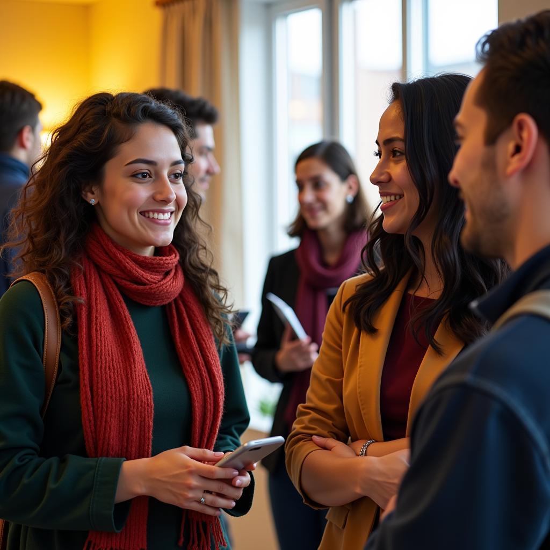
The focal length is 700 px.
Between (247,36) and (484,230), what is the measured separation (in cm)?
362

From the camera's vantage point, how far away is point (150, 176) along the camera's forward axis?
72.7 inches

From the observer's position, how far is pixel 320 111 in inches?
166

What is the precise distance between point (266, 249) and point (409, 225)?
9.74ft

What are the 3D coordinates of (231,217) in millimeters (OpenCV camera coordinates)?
(-272, -356, 4367)

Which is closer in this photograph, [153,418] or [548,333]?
[548,333]

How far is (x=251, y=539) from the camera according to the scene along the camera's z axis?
4.17m

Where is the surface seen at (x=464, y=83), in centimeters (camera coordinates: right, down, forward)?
(45, -45, 166)

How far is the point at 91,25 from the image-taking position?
5.89 metres

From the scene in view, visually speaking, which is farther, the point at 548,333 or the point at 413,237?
the point at 413,237

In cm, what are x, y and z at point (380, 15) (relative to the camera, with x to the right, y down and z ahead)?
(57, -140, 378)

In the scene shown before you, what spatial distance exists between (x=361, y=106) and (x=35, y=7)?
3213 mm

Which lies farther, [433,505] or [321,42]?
[321,42]

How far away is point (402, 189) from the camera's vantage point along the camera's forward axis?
1.67 metres

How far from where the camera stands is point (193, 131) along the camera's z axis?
2.17 meters

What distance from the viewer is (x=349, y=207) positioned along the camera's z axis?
3074 mm

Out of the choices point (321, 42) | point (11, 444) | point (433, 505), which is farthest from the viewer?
point (321, 42)

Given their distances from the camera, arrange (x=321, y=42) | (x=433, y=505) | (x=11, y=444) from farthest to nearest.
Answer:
(x=321, y=42)
(x=11, y=444)
(x=433, y=505)

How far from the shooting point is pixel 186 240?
2.05m

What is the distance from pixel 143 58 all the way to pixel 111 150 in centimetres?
365

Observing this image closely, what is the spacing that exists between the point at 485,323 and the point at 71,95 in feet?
16.7

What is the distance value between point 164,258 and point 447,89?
0.83m

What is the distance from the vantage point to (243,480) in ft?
5.46
